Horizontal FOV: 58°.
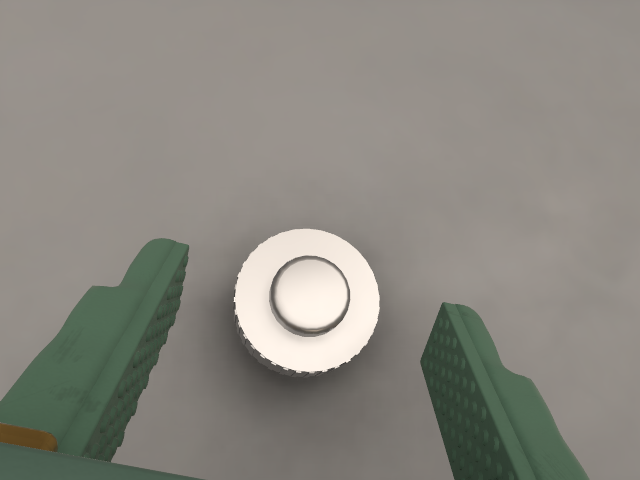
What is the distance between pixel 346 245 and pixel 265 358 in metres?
0.04

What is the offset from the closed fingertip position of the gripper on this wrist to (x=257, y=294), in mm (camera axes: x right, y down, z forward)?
(-16, -1, 19)

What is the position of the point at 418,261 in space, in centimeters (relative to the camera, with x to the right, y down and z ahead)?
(3.7, 0.8, 21.5)

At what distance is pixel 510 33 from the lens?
257 millimetres

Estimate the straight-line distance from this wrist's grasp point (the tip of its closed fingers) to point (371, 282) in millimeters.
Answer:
32

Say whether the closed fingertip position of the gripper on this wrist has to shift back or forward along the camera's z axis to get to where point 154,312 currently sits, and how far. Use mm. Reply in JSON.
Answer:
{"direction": "back", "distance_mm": 39}

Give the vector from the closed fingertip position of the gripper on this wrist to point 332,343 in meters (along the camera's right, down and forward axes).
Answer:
(0.006, 0.013, 0.018)

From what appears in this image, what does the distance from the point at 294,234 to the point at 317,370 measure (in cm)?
4.2

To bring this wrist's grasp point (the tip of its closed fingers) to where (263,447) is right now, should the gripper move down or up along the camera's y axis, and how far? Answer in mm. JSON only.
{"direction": "down", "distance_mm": 50}

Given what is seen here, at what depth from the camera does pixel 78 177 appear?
0.20 metres

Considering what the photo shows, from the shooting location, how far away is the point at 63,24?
22.2 centimetres

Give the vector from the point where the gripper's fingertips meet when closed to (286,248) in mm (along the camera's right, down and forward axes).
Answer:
(-8, -15, 25)

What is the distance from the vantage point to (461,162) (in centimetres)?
23.2

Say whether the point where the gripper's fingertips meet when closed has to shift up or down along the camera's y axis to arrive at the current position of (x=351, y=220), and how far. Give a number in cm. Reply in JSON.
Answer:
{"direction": "up", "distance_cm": 2.5}

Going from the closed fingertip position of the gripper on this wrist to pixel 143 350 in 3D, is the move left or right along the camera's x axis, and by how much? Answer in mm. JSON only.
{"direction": "left", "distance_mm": 30}

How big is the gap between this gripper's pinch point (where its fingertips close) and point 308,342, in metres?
0.02

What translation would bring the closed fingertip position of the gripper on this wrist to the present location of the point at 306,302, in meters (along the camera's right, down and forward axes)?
(-0.001, 0.001, 0.014)

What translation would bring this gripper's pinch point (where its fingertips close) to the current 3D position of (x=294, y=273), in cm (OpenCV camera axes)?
(-0.5, -0.7, 1.6)

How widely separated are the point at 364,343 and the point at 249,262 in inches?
1.67

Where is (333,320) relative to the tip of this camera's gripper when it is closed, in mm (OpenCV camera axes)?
(7, 6, 14)
